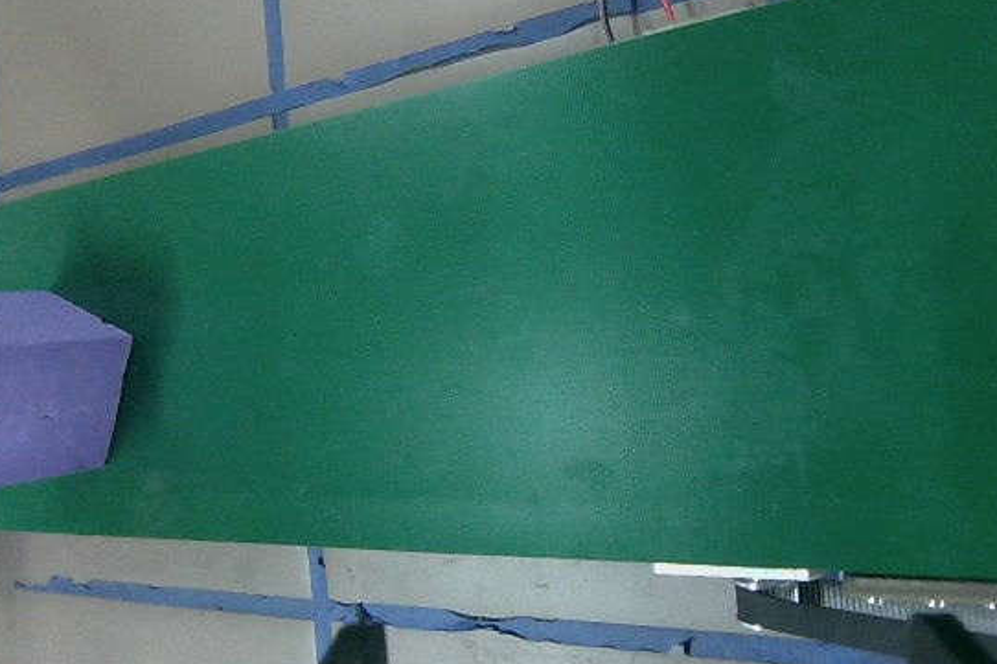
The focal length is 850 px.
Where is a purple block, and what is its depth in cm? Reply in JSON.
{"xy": [54, 357], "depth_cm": 32.4}
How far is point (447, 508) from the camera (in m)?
0.273
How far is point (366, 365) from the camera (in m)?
0.288
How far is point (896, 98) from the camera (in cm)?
21.1
